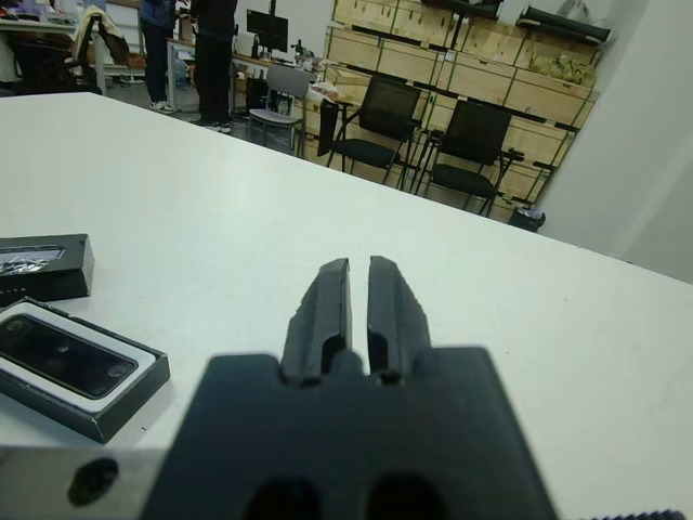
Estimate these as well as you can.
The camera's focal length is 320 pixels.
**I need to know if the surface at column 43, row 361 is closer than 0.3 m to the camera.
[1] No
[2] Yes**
2

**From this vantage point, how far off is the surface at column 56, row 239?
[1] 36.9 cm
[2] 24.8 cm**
2

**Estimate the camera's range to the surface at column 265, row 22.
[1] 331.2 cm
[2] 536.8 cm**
1

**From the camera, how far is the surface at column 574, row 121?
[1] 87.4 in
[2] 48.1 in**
1

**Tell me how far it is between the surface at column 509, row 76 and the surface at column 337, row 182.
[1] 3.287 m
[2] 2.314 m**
2

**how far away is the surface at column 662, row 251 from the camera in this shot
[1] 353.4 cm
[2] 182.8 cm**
2

